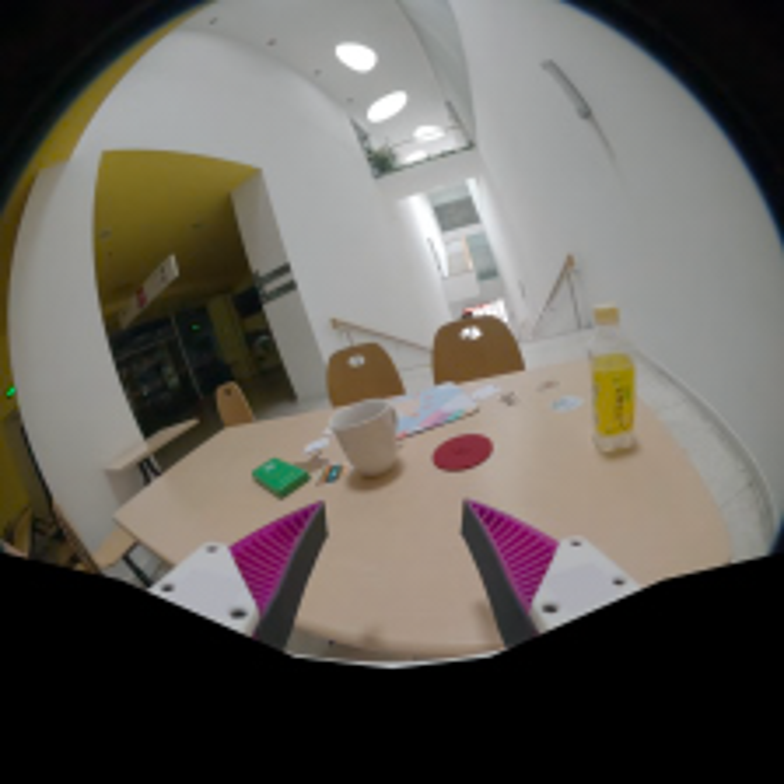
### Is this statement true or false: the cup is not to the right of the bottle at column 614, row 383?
true

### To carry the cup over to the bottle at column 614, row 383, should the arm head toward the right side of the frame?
yes

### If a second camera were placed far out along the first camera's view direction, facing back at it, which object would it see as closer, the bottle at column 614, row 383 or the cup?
the cup

